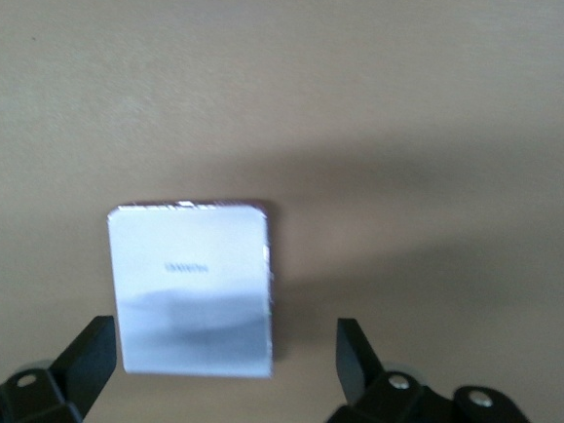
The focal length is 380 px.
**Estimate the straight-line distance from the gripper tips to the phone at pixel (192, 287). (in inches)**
1.1 inches.

